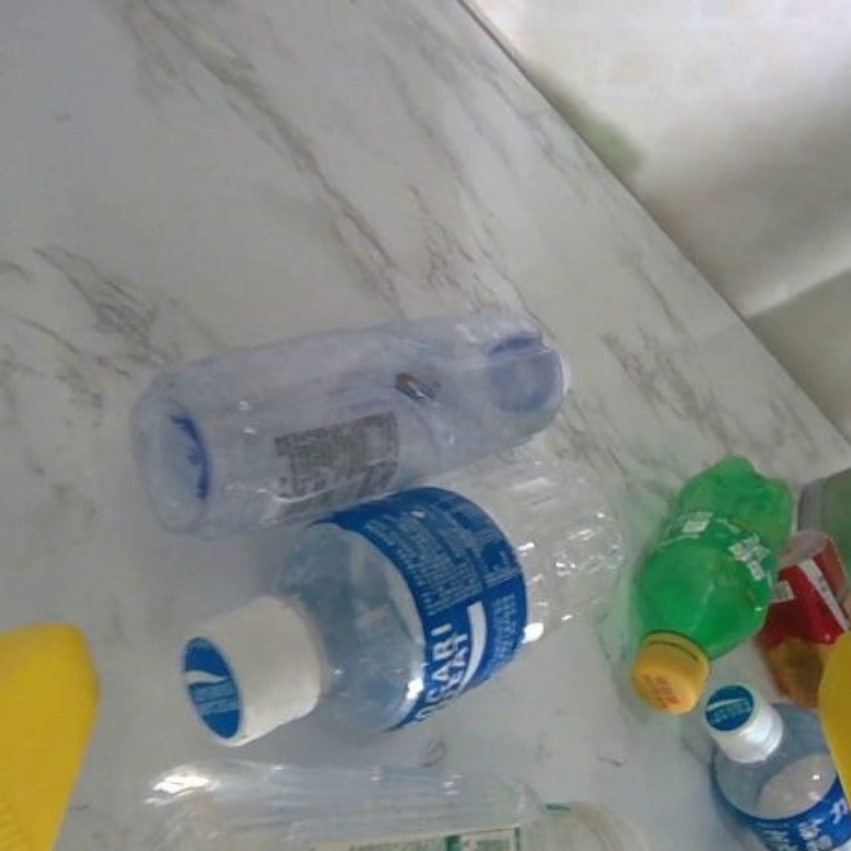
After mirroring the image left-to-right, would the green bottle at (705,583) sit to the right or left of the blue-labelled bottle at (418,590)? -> left
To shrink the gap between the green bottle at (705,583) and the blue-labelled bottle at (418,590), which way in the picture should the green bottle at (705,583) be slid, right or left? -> left
